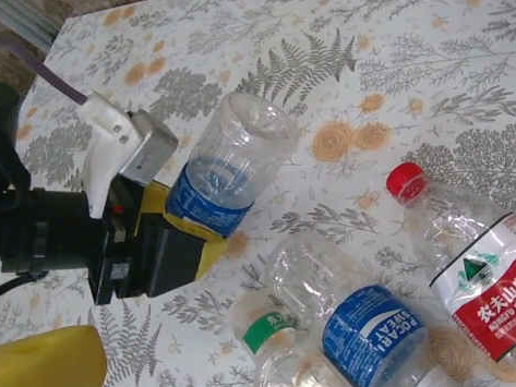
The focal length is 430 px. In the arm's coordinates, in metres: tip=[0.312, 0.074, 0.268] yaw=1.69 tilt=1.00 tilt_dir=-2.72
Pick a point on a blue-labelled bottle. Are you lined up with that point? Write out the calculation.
Blue-labelled bottle: pixel (248, 138)
Spot straight below the gripper: (457, 383)
Gap right in the image ≈ -0.104 m
Gap up in the image ≈ 0.158 m
Image right, in the arm's axes = (cos(yaw), sin(yaw)) = (cos(1.69), sin(1.69)) = (-0.119, 0.993)
Image up, in the arm's axes = (-sin(yaw), cos(yaw)) = (-0.993, -0.119)
Move = gap right × image right + gap up × image up = -0.104 × (-0.119, 0.993) + 0.158 × (-0.993, -0.119) = (-0.145, -0.122) m
Target = tip + move = (0.312, 0.074) + (-0.145, -0.122) = (0.167, -0.048) m
Distance to move = √((-0.145)² + (-0.122)²) = 0.189 m
Lined up (within 0.02 m)? 0.189 ≥ 0.02, so no
